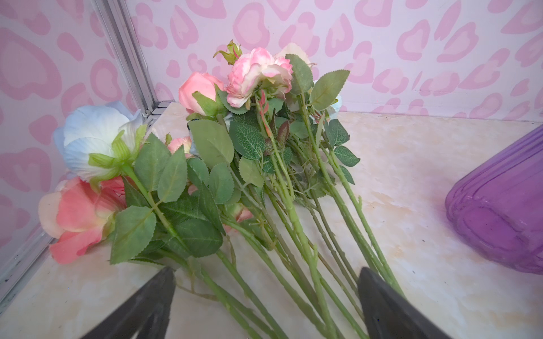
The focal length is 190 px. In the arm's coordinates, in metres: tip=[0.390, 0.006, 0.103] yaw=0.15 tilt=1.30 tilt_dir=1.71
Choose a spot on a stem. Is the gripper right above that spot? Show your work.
Stem: pixel (247, 291)
Going straight down, the gripper lands at: (260, 320)
Offset right in the picture ≈ -0.012 m
Offset up in the picture ≈ 0.017 m
Picture right, in the arm's axes = (cos(yaw), sin(yaw)) = (cos(0.15), sin(0.15)) = (0.989, 0.149)
Picture up, in the arm's axes = (-sin(yaw), cos(yaw)) = (-0.149, 0.989)
Move = offset right × picture right + offset up × picture up = -0.012 × (0.989, 0.149) + 0.017 × (-0.149, 0.989) = (-0.014, 0.015) m
Goal = tip + move = (0.390, 0.006) + (-0.014, 0.015) = (0.376, 0.021) m
Distance to move = √((-0.014)² + 0.015²) = 0.021 m
Lined up (within 0.02 m)? 0.021 ≥ 0.02, so no
